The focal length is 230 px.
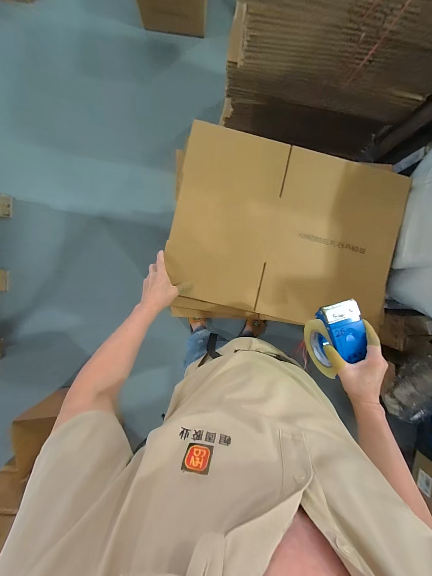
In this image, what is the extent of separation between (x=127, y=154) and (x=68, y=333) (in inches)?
51.01

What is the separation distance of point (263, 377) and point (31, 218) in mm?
1651

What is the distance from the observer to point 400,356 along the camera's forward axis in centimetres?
99.7

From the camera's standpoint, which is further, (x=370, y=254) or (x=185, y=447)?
(x=370, y=254)

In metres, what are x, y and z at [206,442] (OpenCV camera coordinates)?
(-0.010, 0.161, 0.238)

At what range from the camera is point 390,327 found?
3.513 feet

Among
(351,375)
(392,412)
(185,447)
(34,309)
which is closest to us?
(185,447)

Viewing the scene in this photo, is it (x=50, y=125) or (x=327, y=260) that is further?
(x=50, y=125)

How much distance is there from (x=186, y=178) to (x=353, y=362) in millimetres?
578

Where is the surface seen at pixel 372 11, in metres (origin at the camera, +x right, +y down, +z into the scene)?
(0.355, -0.627, 0.518)

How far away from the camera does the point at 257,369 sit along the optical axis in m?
0.397

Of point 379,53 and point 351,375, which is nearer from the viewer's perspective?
point 351,375

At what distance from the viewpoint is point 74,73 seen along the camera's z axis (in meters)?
1.369

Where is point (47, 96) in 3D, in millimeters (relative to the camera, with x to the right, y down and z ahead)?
(-1008, -1145, 1368)

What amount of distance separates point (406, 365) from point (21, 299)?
6.449 feet

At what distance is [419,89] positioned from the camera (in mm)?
688

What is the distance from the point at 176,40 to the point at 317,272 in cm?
163.6

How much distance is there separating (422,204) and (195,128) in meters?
0.610

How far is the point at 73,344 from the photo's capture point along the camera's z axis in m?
1.517

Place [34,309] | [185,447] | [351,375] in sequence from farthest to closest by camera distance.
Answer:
[34,309] → [351,375] → [185,447]

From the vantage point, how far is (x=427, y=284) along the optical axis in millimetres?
559

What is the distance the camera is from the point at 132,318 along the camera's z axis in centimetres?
49.1

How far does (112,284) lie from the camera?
1.576m
